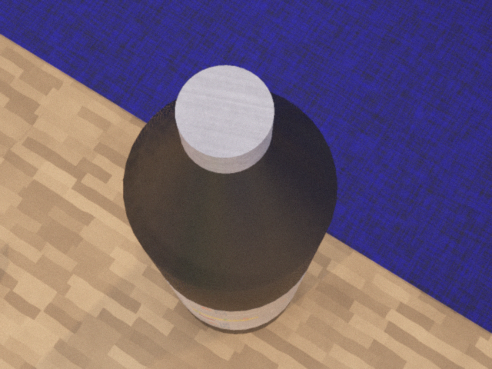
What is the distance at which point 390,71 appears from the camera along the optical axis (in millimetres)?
1517

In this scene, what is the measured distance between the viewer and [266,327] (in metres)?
0.501

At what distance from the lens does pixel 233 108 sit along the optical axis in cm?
21.3

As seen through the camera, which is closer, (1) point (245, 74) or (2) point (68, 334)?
(1) point (245, 74)

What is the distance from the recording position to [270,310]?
39.3cm

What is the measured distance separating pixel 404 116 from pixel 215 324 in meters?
1.125

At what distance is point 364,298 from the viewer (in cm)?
50.7

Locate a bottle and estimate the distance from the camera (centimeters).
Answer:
(231,197), 23.8 centimeters

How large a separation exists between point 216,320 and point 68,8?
1293 mm

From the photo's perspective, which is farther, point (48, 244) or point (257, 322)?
point (48, 244)

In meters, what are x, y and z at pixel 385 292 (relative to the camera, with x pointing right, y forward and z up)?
(0.101, 0.508, -0.078)

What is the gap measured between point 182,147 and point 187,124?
1.9 cm

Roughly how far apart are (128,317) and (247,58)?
109.1 centimetres

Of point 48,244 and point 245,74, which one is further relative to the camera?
point 48,244

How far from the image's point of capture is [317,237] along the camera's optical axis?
278mm

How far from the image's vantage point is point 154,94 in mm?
1502

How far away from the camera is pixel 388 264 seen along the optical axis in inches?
55.14

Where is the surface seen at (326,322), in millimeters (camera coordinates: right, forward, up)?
(57, 502, -98)
